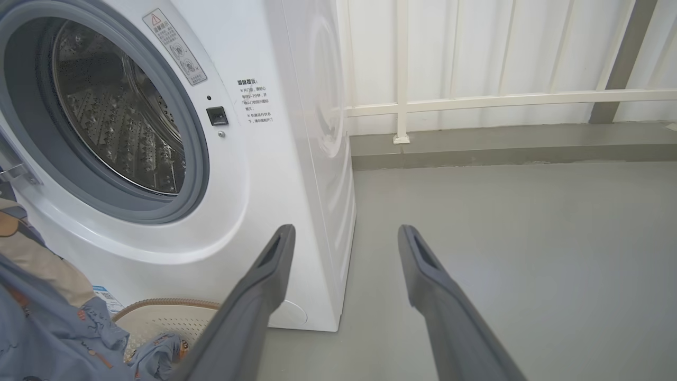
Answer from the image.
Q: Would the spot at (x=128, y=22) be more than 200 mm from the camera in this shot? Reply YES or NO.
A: YES
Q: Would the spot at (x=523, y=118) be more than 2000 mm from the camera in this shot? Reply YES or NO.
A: NO
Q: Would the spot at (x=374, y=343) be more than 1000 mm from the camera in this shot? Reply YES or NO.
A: NO
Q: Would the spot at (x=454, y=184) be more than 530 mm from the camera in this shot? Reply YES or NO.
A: YES
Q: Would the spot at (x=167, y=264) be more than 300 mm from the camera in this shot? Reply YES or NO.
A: YES
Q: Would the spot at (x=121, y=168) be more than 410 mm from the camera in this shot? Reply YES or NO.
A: YES
